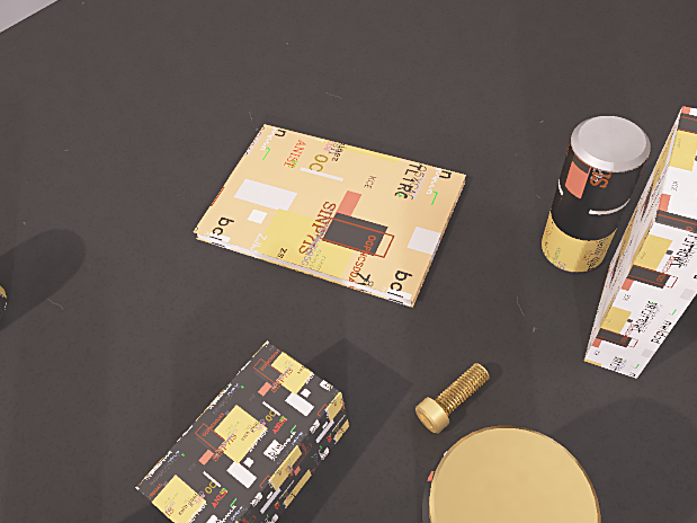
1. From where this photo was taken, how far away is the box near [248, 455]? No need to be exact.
0.41 m.
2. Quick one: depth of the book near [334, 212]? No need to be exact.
0.59 m.
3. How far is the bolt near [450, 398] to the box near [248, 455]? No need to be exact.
0.16 m.
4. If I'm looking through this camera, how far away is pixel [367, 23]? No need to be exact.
0.76 m.
